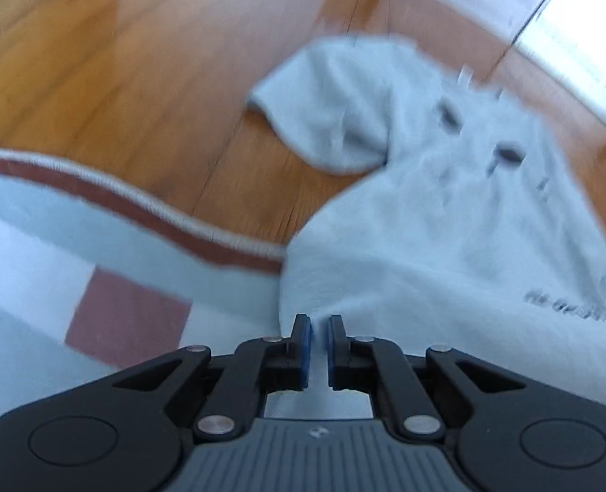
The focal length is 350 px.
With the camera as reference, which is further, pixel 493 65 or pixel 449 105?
pixel 493 65

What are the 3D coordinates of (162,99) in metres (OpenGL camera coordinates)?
(-0.131, 0.137, -0.290)

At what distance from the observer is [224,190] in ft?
0.852

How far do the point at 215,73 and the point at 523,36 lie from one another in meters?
1.063

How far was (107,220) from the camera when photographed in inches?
8.68

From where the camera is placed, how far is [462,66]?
0.531 metres

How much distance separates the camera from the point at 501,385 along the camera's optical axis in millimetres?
74

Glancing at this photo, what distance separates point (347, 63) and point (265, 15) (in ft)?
0.557

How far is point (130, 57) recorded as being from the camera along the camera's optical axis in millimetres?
310

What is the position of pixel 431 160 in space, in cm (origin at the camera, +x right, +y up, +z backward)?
(12.0, 8.2, -31.1)

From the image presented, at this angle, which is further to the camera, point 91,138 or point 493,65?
point 493,65

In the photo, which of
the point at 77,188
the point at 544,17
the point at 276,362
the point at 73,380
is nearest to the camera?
the point at 276,362

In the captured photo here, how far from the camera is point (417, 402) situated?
0.068 metres

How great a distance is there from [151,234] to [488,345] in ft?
0.741

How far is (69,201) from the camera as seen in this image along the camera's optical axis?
218mm

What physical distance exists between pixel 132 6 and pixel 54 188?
33.0 centimetres

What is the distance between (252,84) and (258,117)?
5.3cm

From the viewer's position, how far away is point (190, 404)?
76mm

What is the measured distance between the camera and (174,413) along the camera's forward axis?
69 millimetres

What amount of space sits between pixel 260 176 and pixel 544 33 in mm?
1150

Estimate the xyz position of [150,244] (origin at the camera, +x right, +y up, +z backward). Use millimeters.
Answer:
(-103, 2, -222)

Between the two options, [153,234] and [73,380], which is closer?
[73,380]

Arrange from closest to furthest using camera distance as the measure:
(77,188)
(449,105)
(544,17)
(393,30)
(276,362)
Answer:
(276,362)
(77,188)
(449,105)
(393,30)
(544,17)
